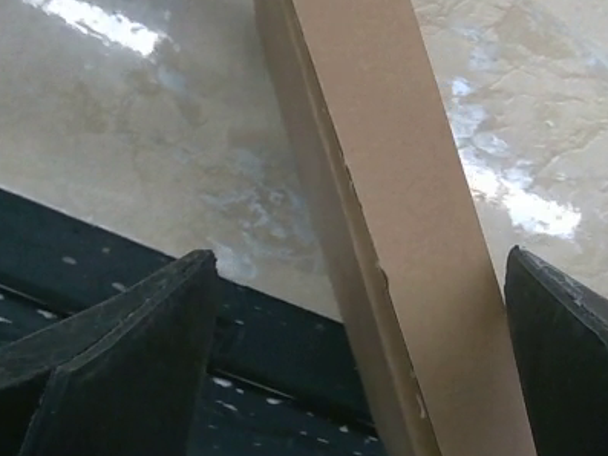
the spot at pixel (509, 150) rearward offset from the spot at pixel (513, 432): 14.1 centimetres
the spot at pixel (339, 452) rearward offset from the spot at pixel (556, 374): 16.2 centimetres
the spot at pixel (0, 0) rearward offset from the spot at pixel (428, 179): 13.8 centimetres
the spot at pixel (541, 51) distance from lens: 27.8 centimetres
